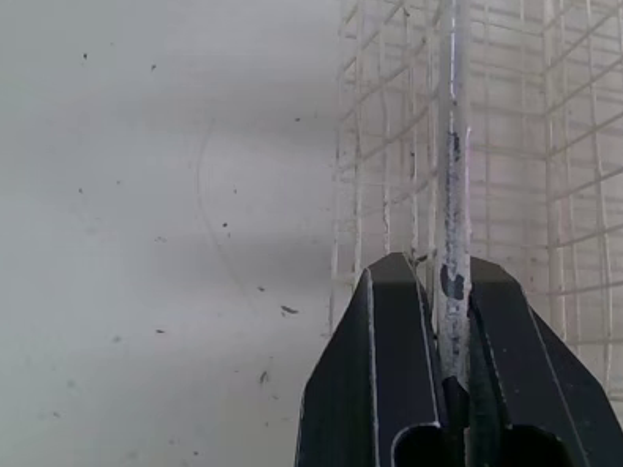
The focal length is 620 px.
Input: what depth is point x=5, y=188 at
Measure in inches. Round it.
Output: 6 inches.
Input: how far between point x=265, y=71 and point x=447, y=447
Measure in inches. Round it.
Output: 6 inches.
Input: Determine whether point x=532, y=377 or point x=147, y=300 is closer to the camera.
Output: Point x=532, y=377.
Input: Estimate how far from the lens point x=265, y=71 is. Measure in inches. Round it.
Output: 7 inches.
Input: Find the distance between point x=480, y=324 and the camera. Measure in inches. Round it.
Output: 3 inches.
